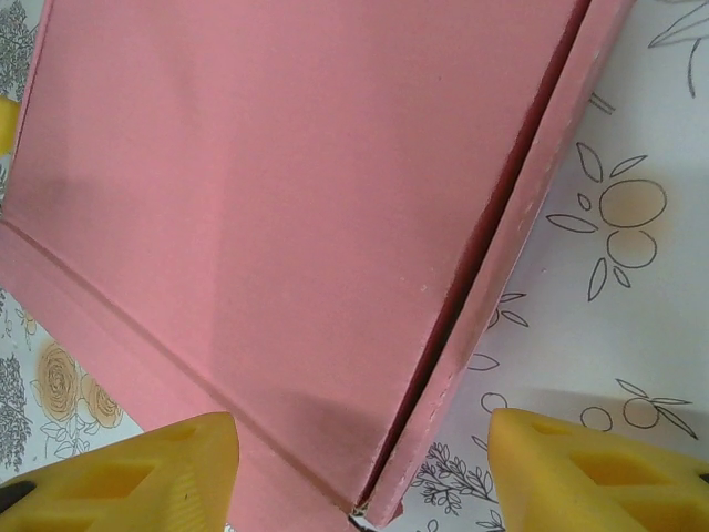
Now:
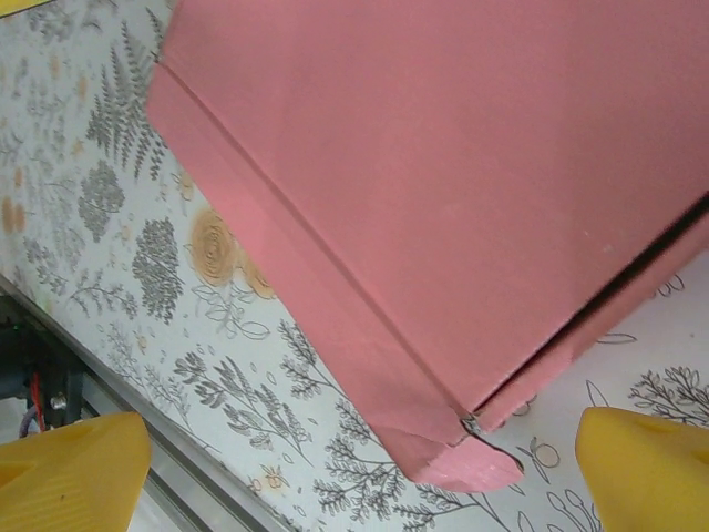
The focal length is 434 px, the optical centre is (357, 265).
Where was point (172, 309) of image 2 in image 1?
[21, 453]
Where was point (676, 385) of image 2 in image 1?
[434, 460]
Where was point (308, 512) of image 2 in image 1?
out of view
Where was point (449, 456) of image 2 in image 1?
out of view
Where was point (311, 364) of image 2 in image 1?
hidden
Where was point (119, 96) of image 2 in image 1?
out of view
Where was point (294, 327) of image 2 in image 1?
hidden
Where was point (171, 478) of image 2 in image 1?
out of view
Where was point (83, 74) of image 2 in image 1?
out of view
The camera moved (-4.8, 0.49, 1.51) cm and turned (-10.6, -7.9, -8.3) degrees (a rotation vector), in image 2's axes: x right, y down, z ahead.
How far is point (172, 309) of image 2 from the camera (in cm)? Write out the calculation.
Match in image 1: (21, 453)
Lens distortion: small
With the camera's turn undone = (21, 453) rotated by (10.6, 7.9, 8.3) degrees = (106, 313)
Shift in x = 106 - 172 = -66 px
Pixels from centre = 106 - 357 = -251 px
Depth = (focal length * move right - pixels from centre * move ahead) / shift = (434 * (-4.8) - (-251) * 1.51) / (-66) = (-2083.2 - (-379.01)) / (-66) = -1704.19 / (-66) = 25.8 cm
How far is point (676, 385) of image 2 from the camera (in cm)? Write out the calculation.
Match in image 1: (434, 460)
Lens distortion: small
With the camera's turn undone = (434, 460) rotated by (10.6, 7.9, 8.3) degrees = (468, 387)
Shift in x = 468 - 676 = -208 px
Pixels from centre = 468 - 357 = 111 px
Depth = (focal length * move right - pixels from centre * move ahead) / shift = (434 * (-4.8) - 111 * 1.51) / (-208) = (-2083.2 - 167.61) / (-208) = -2250.81 / (-208) = 10.8 cm
